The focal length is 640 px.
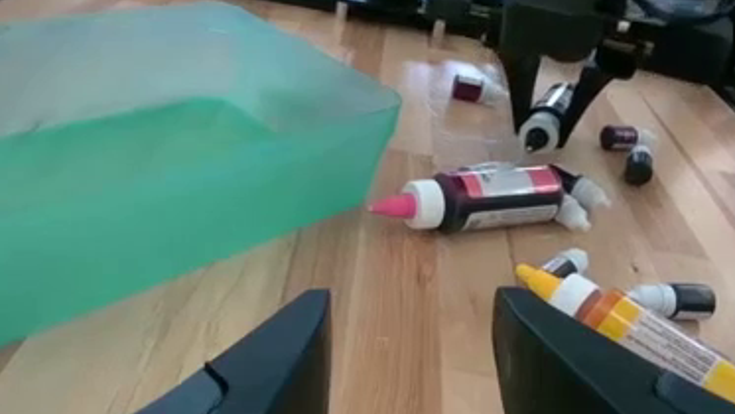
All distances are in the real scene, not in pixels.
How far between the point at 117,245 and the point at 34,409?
2.80 inches

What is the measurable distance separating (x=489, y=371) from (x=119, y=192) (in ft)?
0.589

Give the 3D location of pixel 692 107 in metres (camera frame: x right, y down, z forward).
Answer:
(0.329, -0.101, 0.649)

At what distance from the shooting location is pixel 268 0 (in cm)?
70.5

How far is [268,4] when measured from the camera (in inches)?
27.45

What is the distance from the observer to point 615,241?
0.405 m

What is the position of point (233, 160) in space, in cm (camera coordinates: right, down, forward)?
(-6.2, -2.1, 29.4)

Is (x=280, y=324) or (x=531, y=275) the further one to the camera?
(x=531, y=275)

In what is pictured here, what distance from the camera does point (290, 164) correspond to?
323mm

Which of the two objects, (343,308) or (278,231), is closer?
(343,308)

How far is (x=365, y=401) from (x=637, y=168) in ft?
1.011

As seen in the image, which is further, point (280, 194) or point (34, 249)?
point (280, 194)

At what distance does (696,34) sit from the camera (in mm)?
363

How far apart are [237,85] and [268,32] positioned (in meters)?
0.058

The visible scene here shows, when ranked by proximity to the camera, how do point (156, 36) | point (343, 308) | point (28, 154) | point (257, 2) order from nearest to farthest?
point (343, 308) → point (28, 154) → point (156, 36) → point (257, 2)

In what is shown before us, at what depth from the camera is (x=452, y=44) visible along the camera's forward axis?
2.235 feet

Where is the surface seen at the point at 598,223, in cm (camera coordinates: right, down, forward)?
(15.1, 1.1, 42.1)

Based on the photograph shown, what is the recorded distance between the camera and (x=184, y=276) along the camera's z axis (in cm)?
31.2

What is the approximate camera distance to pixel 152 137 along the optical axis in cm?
41.9

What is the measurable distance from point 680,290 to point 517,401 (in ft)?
0.954

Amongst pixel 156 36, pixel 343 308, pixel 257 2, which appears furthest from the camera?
pixel 257 2

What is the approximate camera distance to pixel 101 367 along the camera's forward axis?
10.18 inches

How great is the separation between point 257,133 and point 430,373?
23.1cm
